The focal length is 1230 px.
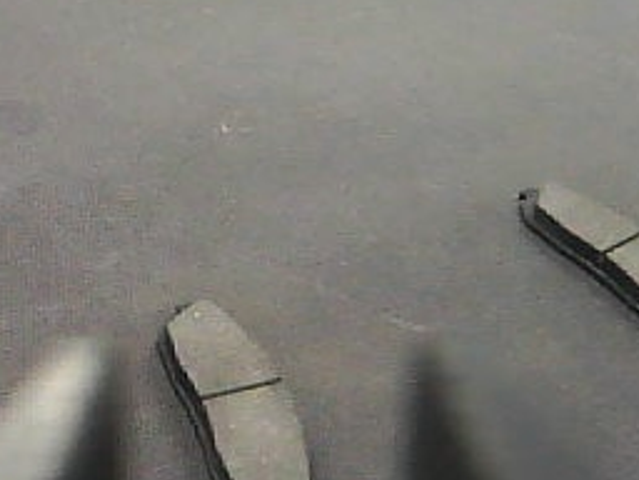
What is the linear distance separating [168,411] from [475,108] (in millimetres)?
281

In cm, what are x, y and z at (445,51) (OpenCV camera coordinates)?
(7.2, -10.9, 70.7)

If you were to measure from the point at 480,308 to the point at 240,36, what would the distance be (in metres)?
0.234

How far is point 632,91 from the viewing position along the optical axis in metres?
0.705

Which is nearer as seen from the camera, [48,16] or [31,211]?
[31,211]

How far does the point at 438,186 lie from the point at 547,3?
23.8 centimetres

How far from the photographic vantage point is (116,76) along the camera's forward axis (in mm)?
622

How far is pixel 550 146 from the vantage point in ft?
2.106

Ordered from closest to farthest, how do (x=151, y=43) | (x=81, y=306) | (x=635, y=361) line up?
(x=81, y=306) < (x=635, y=361) < (x=151, y=43)

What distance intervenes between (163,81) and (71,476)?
541 millimetres

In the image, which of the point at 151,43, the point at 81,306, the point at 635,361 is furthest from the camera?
the point at 151,43

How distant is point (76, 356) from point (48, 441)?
0.369 m

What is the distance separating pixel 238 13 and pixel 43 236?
0.236 meters

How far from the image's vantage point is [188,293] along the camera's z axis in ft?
1.652

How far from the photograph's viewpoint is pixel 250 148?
1.940ft

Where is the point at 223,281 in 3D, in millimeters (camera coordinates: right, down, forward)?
(-40, 17, 513)

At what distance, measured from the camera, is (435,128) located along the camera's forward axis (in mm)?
636

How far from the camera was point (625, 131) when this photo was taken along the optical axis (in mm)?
666

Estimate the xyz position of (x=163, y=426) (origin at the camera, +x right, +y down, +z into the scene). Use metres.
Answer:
(-0.056, 0.066, 0.447)

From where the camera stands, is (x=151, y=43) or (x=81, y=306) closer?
(x=81, y=306)

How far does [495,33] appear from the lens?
0.735 m

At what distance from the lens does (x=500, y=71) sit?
69.8 centimetres

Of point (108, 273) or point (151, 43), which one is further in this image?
point (151, 43)
